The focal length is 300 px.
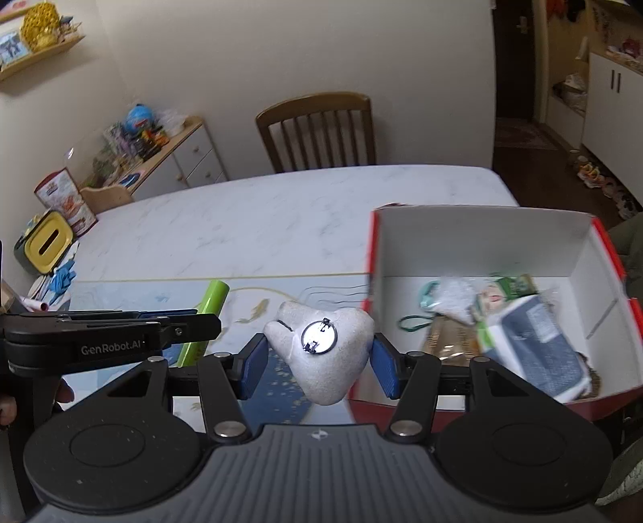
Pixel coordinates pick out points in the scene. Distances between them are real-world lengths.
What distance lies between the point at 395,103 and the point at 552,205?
3.997ft

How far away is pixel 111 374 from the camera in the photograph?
1.198 feet

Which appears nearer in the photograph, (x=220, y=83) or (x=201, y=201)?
(x=201, y=201)

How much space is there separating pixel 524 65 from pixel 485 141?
187.4 centimetres

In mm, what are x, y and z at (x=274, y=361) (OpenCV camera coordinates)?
(-52, 109, 339)

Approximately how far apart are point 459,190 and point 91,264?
33.57 inches

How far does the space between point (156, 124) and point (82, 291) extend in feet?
2.965

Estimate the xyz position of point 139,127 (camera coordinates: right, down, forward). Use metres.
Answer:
(-0.790, -0.623, 1.046)

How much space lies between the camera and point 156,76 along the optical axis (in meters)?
1.021

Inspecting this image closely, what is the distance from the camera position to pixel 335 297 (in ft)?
1.268

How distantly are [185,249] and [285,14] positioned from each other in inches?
38.59

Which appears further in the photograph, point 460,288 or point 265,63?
point 265,63

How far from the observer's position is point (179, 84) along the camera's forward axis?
1058mm

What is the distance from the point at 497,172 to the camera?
1.726 metres

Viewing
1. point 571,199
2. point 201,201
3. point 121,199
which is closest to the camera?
point 201,201

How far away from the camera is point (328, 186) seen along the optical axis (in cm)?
56.9

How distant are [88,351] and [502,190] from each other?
1.950 feet

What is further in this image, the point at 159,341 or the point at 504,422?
the point at 159,341

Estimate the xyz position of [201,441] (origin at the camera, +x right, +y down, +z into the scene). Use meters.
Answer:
(-0.024, 0.036, 0.052)

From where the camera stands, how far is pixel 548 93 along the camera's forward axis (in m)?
1.784

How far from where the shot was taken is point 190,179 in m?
1.114

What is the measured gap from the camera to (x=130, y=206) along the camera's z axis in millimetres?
776

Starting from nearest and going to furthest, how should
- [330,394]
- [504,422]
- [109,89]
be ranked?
[504,422] < [330,394] < [109,89]
